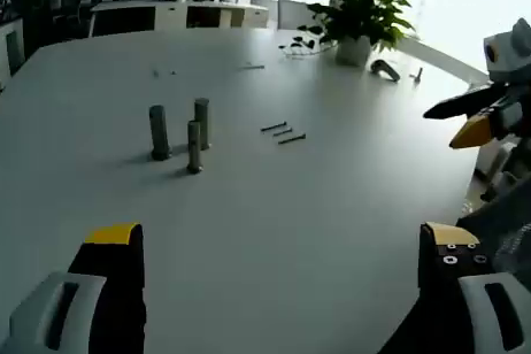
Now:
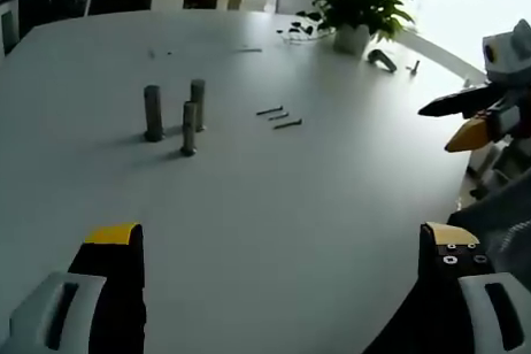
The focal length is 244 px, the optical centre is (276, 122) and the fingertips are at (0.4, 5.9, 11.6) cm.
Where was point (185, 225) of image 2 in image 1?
[192, 240]
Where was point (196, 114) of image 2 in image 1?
[200, 133]
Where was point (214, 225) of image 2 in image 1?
[221, 240]
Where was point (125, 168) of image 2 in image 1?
[132, 186]
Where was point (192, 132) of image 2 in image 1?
[197, 150]
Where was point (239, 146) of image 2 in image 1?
[245, 163]
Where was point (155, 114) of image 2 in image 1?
[161, 133]
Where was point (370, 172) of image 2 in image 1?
[376, 182]
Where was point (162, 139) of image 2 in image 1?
[169, 158]
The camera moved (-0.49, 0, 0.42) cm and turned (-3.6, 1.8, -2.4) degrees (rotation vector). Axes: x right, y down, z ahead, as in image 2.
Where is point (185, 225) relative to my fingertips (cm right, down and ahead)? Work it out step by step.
In image 1: (192, 240)
Lens distortion: too large to triangulate
Estimated depth ≈ 18.9 cm
Right of the camera ≈ -8.0 cm
Down from the camera ≈ 9.1 cm
Offset = (right, down, depth) − fingertips = (-8.0, 9.1, 18.9) − (0.4, 5.9, 11.6) = (-8.4, 3.2, 7.3) cm
Between the fingers? no
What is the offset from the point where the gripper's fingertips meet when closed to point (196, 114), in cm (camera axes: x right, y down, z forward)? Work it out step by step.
In image 1: (200, 133)
Lens distortion: small
Corrected for the turn = (200, 133) rotated by (3.6, -1.8, 2.4) degrees = (191, 114)
Shift in x = 191 − 196 = -5 px, too small to triangulate
Estimated depth ≈ 24.1 cm
Right of the camera ≈ -8.3 cm
Down from the camera ≈ -0.7 cm
Offset = (right, down, depth) − fingertips = (-8.3, -0.7, 24.1) − (0.4, 5.9, 11.6) = (-8.7, -6.6, 12.5) cm
Between the fingers? no
